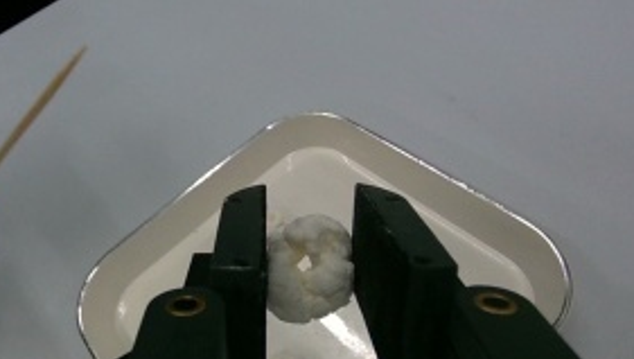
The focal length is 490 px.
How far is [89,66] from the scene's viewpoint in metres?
0.358

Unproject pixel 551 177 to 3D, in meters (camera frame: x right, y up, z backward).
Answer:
(0.097, 0.001, -0.215)

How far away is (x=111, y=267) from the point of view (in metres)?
0.210

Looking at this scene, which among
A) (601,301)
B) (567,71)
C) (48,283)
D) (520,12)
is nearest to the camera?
(601,301)

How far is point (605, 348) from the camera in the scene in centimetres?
16.8

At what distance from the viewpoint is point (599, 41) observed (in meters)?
0.262

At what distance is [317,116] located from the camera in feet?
0.789

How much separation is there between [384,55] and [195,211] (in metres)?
0.144

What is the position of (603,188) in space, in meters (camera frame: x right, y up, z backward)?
(0.114, -0.004, -0.207)

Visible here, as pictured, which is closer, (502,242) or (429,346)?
(429,346)

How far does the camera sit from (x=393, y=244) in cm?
8.0

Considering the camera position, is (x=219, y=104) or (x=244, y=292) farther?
(x=219, y=104)

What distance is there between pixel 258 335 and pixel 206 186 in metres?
0.162

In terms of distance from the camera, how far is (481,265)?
192mm

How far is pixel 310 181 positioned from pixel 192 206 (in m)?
0.057

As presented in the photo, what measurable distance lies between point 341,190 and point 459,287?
0.155 metres

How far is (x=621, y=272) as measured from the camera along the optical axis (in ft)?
0.603

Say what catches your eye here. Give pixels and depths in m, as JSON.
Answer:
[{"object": "tray", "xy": [490, 229], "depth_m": 0.192}]
